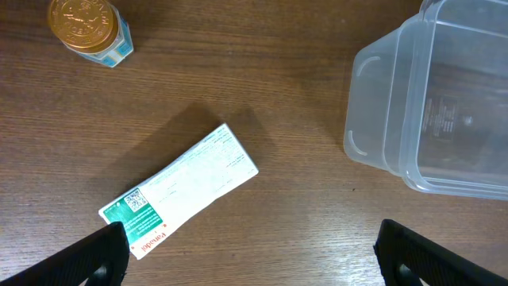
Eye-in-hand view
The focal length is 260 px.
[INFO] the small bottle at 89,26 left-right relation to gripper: left
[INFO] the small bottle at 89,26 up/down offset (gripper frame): up: 6.8 centimetres
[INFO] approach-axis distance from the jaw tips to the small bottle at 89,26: 11.0 centimetres
